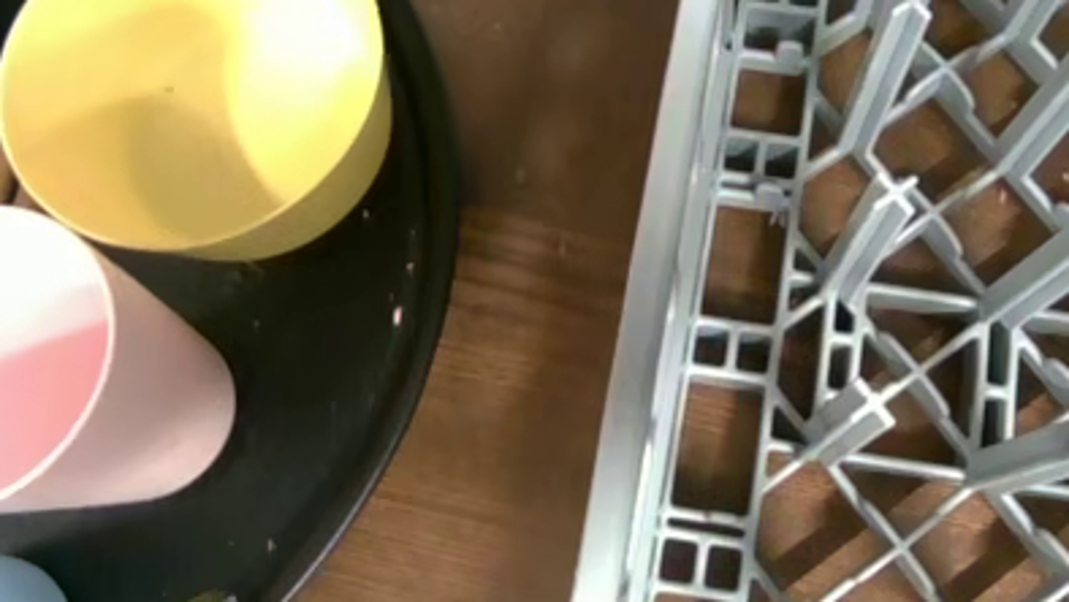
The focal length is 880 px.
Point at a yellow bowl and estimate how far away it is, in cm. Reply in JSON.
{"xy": [193, 79], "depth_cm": 31.9}
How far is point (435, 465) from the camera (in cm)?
29.1
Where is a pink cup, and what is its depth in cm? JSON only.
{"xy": [17, 391], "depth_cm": 25.9}
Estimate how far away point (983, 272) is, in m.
0.305
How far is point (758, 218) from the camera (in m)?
0.309
